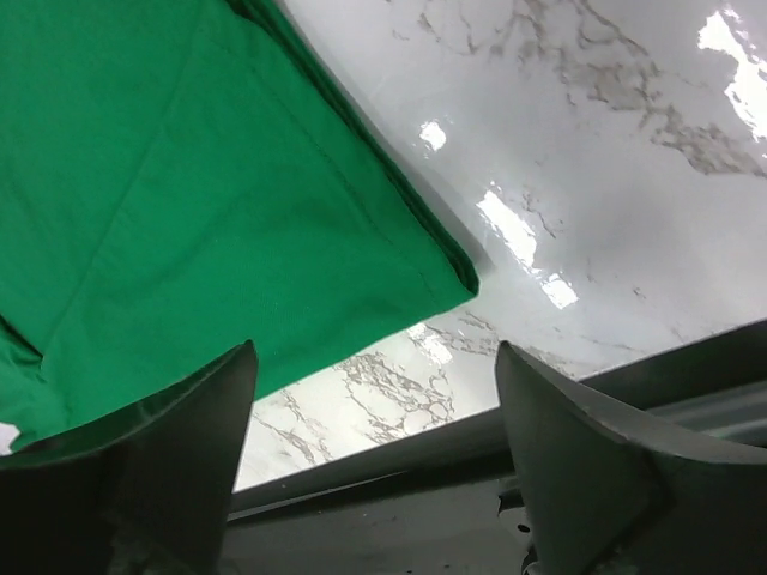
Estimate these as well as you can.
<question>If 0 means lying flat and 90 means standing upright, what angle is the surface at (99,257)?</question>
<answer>4°</answer>
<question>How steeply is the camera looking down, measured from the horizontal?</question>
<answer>49°</answer>
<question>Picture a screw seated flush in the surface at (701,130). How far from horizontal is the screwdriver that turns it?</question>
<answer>90°</answer>
